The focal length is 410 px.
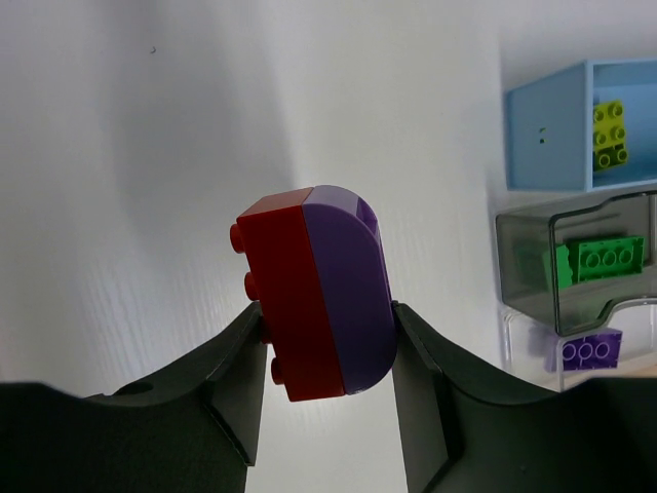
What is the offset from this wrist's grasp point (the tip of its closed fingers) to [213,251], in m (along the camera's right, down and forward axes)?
(-0.077, -0.022, 0.113)

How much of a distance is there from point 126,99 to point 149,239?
0.278 ft

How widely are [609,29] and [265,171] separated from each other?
0.280 m

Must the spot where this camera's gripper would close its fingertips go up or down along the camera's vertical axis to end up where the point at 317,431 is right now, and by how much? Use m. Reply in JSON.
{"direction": "down", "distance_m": 0.112}

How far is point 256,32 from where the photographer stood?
0.248 meters

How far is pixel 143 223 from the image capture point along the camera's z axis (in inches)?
9.85

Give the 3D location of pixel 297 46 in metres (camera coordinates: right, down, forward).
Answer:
(-0.025, -0.130, 0.254)

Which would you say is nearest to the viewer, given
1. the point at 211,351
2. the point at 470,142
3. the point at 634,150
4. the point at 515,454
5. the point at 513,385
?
the point at 515,454

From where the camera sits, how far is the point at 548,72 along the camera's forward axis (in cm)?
29.6

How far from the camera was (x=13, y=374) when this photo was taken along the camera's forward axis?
24.7 cm

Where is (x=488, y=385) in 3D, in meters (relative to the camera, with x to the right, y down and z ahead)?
(0.028, 0.024, 0.073)

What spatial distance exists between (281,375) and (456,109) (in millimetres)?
234

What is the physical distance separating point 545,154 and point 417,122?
0.086m

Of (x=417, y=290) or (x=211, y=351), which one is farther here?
(x=417, y=290)

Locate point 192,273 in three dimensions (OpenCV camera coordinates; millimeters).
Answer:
(-93, 14, 261)

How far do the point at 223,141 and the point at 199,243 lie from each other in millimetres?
67

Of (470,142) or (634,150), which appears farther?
(634,150)

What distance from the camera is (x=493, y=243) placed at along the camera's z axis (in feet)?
1.012

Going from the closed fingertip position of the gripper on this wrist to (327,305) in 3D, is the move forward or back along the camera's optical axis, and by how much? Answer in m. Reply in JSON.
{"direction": "back", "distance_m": 0.032}

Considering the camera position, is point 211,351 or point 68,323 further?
point 68,323

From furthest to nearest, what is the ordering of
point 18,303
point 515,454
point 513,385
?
1. point 18,303
2. point 513,385
3. point 515,454

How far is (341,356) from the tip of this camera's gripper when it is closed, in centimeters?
2.9

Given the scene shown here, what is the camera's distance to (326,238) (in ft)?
0.363

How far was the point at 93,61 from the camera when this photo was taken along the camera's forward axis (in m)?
0.231

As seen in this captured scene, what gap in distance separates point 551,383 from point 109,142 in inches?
14.82

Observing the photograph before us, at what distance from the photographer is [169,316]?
0.262m

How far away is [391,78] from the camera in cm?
27.1
